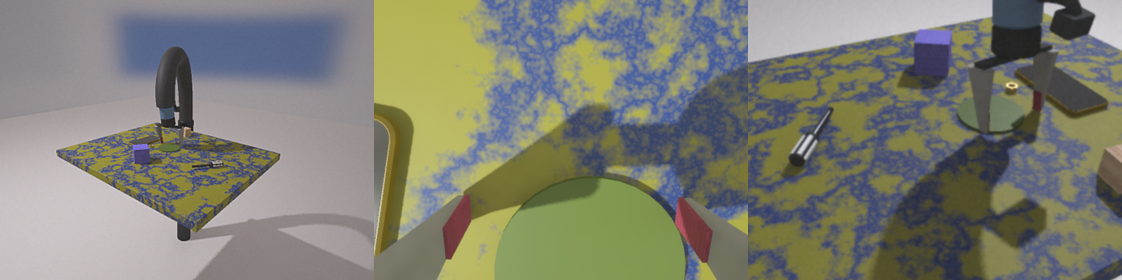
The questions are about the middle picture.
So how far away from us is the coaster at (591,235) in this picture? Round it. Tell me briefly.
Relative to the camera, the coaster at (591,235) sits at a depth of 14 centimetres.
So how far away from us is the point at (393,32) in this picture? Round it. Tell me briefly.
Relative to the camera, the point at (393,32) sits at a depth of 13 centimetres.
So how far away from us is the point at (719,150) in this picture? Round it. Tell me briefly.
Relative to the camera, the point at (719,150) sits at a depth of 14 centimetres.
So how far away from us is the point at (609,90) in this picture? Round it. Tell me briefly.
Relative to the camera, the point at (609,90) sits at a depth of 13 centimetres.
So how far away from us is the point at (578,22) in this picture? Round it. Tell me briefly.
Relative to the camera, the point at (578,22) sits at a depth of 13 centimetres.
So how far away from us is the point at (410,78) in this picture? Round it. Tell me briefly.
Relative to the camera, the point at (410,78) sits at a depth of 13 centimetres.
